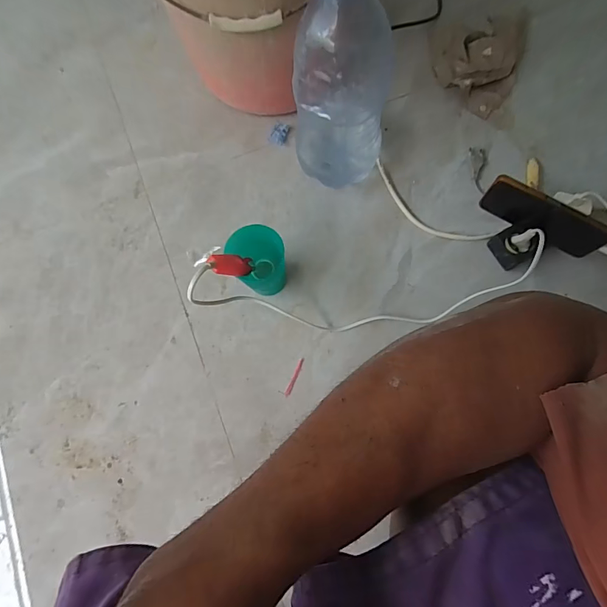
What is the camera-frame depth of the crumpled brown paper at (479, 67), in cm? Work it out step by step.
Opposite edges: (488, 19), (487, 120)
True size across the line of sight ~ 17.7 cm
Size in the image = sqrt((488 - 487)**2 + (120 - 19)**2) = 101 px
Focal length ~ 380 px
Distance = focal length * true size / size in the image = 380 * 17.7 / 101 = 66.6 cm
